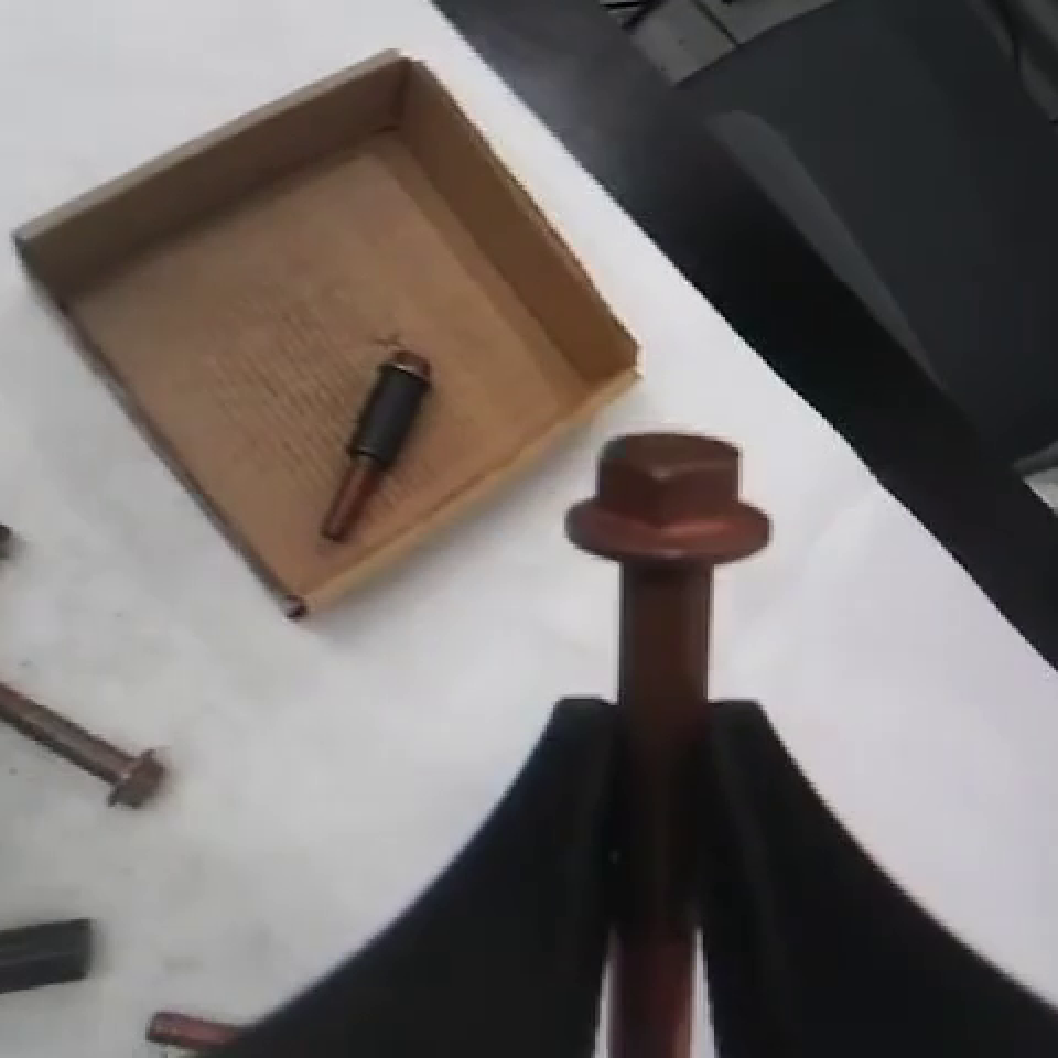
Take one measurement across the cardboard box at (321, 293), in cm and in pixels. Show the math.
Physical size: about 15.2 cm
Edge pixels: (209, 136), (472, 503)
Size in pixels = sqrt((472 - 209)^2 + (503 - 136)^2) = 452 px
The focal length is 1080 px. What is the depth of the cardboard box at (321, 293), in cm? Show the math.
Distance = focal length * physical size / size in pixels = 1080 * 15.2 / 452 = 36.3 cm
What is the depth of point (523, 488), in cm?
42.5
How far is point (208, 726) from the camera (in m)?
0.364
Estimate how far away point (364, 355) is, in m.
0.411
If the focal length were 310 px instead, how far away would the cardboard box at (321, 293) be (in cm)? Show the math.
Distance = focal length * physical size / size in pixels = 310 * 15.2 / 452 = 10.4 cm
